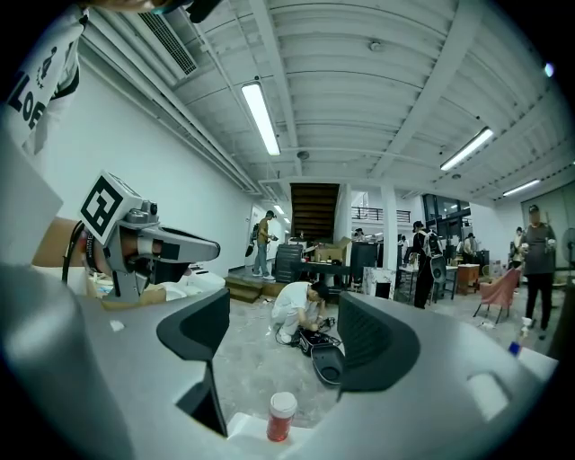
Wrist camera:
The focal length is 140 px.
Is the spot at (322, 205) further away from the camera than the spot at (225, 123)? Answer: Yes
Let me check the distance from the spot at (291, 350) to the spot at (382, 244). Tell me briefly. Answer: Just about 288cm.
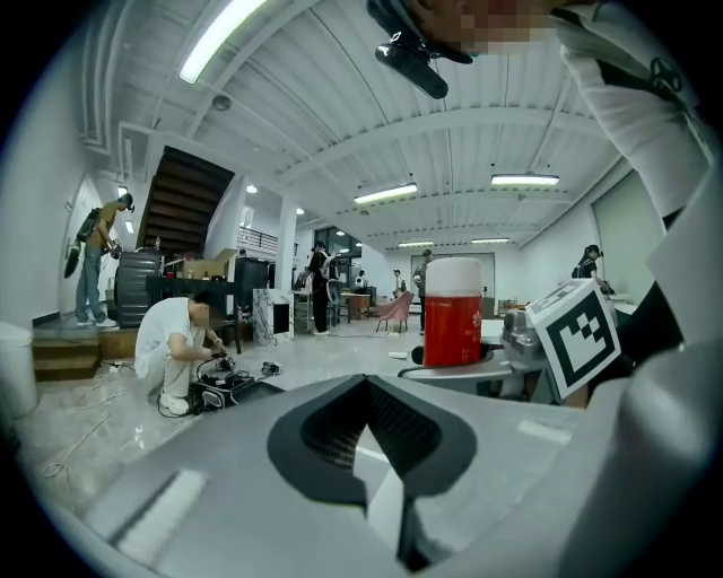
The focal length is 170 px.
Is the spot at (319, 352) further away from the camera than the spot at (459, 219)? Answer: No
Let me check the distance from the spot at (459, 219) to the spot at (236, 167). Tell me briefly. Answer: Just about 489cm.
